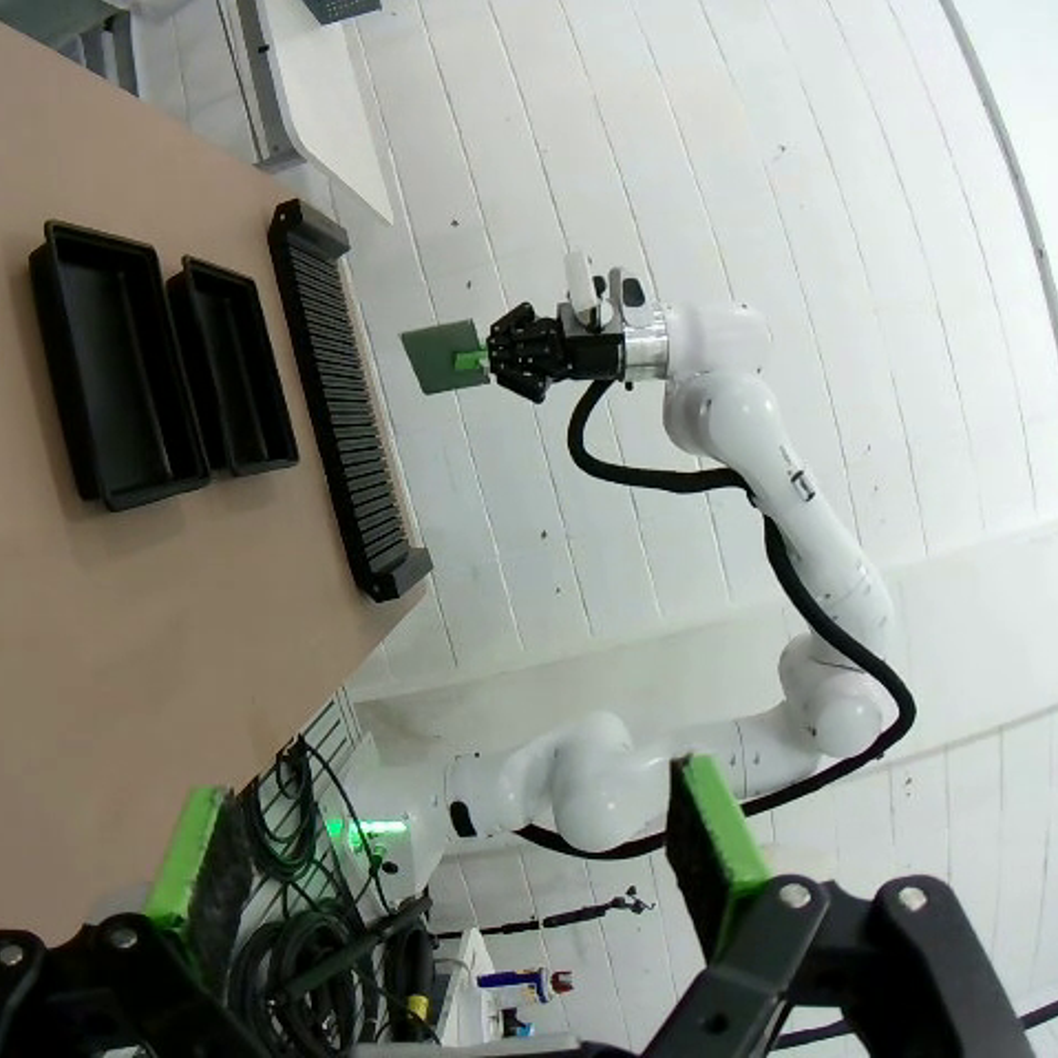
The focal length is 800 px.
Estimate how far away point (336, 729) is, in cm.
106.5
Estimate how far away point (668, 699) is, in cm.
202.3
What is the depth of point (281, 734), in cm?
64.3
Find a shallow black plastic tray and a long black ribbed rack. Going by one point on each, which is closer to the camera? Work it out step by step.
Shallow black plastic tray: pixel (107, 328), depth ≈ 51.1 cm
Long black ribbed rack: pixel (308, 241), depth ≈ 90.5 cm
Comparison: 51.1 < 90.5
Closer to the camera: shallow black plastic tray
